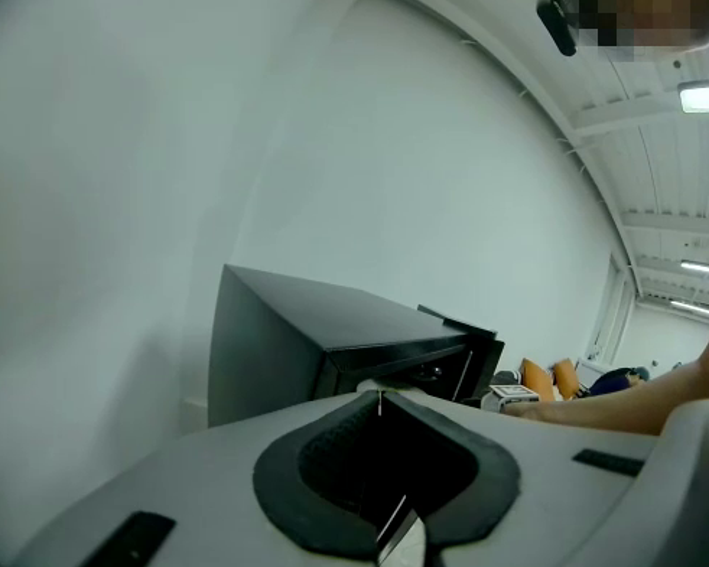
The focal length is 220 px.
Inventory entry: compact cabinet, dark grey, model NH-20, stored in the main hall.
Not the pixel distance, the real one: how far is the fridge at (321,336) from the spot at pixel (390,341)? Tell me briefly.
Just about 6.8 cm.
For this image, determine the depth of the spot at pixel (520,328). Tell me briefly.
The spot at pixel (520,328) sits about 132.7 cm away.
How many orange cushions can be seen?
Two orange cushions
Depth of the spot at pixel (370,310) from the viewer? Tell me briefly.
32.4 cm from the camera.
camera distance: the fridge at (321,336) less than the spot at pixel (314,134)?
yes
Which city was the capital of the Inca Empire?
Cusco
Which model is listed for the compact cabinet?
The cabinet is listed as model NH-20.
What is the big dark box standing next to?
It is standing next to a white wall.
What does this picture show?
A wrist or gripper camera view of a dark box-shaped cabinet with its door open against a white wall, with a person's bare arm and some orange cushions off to the right.
